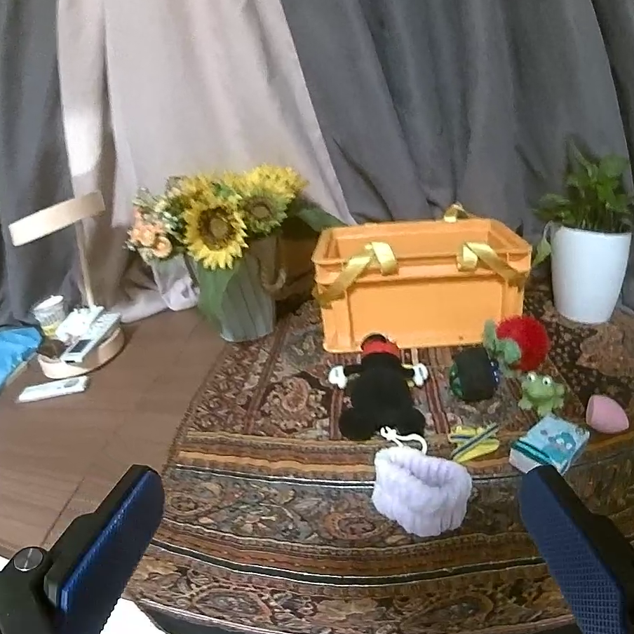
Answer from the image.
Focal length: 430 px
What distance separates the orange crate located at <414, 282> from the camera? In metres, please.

0.558m

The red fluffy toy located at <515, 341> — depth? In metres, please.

0.500m

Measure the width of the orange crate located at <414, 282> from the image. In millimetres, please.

289mm

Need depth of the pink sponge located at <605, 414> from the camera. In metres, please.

0.394m

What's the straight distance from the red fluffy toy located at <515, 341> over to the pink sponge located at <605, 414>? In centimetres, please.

14.8cm

